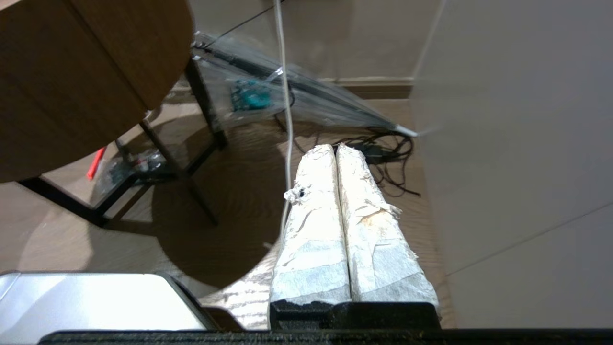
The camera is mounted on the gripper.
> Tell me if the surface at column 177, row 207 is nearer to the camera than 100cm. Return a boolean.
true
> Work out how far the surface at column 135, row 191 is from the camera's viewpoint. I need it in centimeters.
roughly 82.3cm
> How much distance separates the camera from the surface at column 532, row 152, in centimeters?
roughly 38.8cm
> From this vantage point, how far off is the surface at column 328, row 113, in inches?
roughly 33.0in
